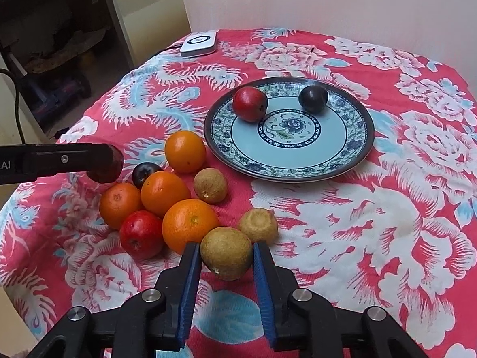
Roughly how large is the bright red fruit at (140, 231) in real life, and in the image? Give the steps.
Real size ≈ 3.1 cm
Edge pixels: (138, 210), (144, 260)
Size in the image = sqrt((144 - 138)^2 + (260 - 210)^2) = 50 px
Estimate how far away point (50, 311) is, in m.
0.13
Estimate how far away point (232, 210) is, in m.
0.17
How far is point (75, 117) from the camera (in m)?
1.45
